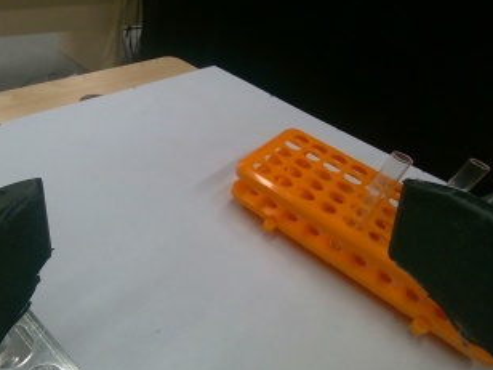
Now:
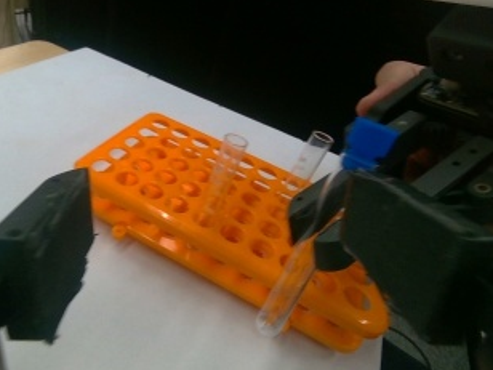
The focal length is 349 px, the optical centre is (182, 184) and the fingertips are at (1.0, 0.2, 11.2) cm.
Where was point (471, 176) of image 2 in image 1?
out of view
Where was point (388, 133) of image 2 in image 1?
out of view
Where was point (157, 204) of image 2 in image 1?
[311, 204]
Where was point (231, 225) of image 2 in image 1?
[376, 231]
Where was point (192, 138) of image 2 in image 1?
[330, 154]
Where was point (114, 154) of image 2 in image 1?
[268, 159]
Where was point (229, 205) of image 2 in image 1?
[373, 215]
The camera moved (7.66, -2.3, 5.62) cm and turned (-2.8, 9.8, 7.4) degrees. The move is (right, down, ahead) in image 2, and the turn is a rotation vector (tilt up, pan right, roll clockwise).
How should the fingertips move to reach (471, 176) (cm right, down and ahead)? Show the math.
Same point in image 1: out of view, so can't triangulate
Depth by eye ≈ 14.7 cm
Right of the camera = (x - centre x) · depth / focal length = (471 - 182) · 14.7 / 349 = 12.2 cm
Down from the camera = (y - centre y) · depth / focal length = (176 - 184) · 14.7 / 349 = -0.3 cm
Offset = (right, down, depth) - fingertips = (12.2, -0.3, 14.7) - (1.0, 0.2, 11.2) = (11.2, -0.5, 3.5) cm
Is that point where the fingertips would close? no
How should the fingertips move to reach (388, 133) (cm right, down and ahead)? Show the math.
Same point in image 1: out of view, so can't triangulate
Depth by eye ≈ 12.3 cm
Right of the camera = (x - centre x) · depth / focal length = (388 - 182) · 12.3 / 349 = 7.3 cm
Down from the camera = (y - centre y) · depth / focal length = (133 - 184) · 12.3 / 349 = -1.8 cm
Offset = (right, down, depth) - fingertips = (7.3, -1.8, 12.3) - (1.0, 0.2, 11.2) = (6.3, -2.0, 1.1) cm
Is that point where the fingertips would close? no
